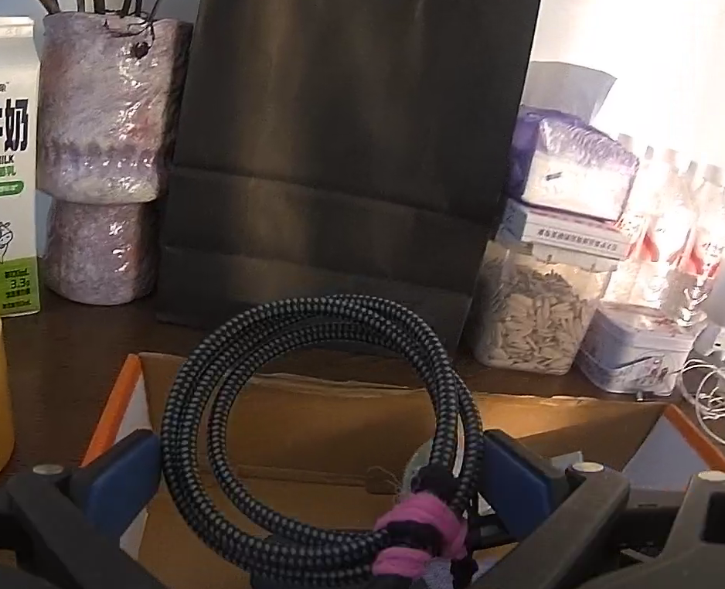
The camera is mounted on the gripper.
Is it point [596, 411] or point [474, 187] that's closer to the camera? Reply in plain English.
Between point [596, 411] and point [474, 187], the one more in the foreground is point [596, 411].

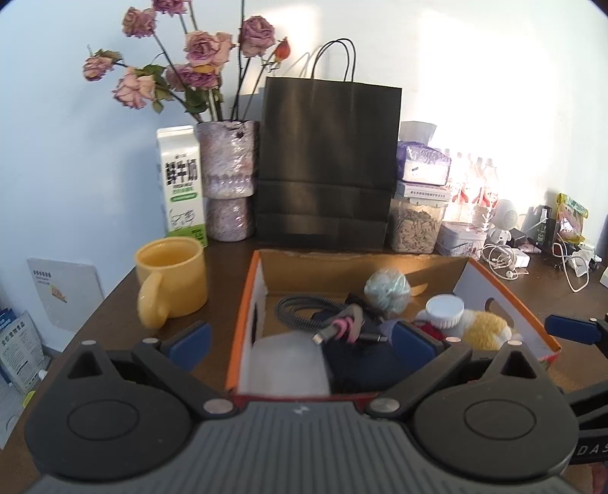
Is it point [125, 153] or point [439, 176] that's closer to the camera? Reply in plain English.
Between point [125, 153] and point [439, 176], the one more in the foreground is point [439, 176].

